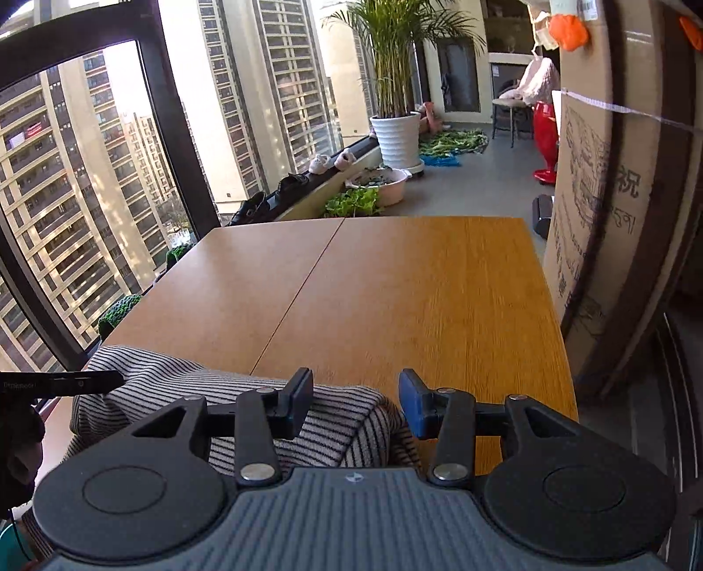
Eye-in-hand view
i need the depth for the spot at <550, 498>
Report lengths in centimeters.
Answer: It's 4.1 cm away.
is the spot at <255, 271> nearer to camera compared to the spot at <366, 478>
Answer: No.
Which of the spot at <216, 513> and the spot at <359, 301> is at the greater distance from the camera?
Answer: I think the spot at <359, 301>.
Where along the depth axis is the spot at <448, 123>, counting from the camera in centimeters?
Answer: Close to 331.9 cm.
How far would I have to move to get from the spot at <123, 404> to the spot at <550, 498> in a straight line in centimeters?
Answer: Around 25.1 cm, point to point.
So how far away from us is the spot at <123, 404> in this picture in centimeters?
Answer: Approximately 18.5 cm.
